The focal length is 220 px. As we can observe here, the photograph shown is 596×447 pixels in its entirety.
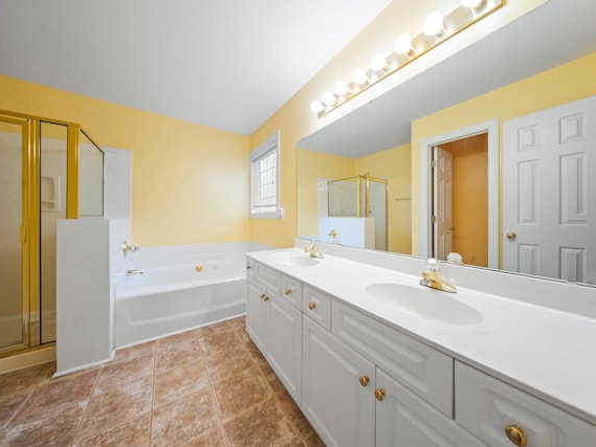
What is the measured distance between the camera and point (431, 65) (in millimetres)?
1059

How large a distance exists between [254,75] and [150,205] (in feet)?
6.31

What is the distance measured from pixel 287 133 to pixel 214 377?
88.7 inches

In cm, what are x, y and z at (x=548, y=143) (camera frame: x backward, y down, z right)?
(-73, -29, 91)

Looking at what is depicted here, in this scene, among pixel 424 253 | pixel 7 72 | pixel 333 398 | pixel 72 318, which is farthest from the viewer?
pixel 7 72

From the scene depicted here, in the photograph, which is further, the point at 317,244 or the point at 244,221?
the point at 244,221

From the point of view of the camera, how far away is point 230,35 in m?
1.55

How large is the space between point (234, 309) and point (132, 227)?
5.05 ft

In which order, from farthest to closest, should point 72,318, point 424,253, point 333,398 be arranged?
point 72,318, point 424,253, point 333,398

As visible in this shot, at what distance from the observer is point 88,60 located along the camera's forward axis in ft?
6.02

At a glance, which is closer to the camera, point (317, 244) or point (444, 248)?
point (444, 248)

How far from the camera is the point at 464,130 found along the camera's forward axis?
3.15ft

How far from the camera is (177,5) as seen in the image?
1350 millimetres

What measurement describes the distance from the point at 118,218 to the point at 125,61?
1.53 metres

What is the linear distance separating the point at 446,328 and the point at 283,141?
230 cm

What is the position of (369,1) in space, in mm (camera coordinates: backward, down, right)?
(-1270, -1329, 435)

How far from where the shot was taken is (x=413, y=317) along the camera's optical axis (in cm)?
67

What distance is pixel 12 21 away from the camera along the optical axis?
152 cm

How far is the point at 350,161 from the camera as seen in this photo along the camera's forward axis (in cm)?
159

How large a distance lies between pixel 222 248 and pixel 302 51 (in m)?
2.51

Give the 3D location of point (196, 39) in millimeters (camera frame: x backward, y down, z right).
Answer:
(-1593, -1321, -718)

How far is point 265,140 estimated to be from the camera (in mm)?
2801

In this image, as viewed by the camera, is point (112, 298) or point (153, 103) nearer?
point (112, 298)
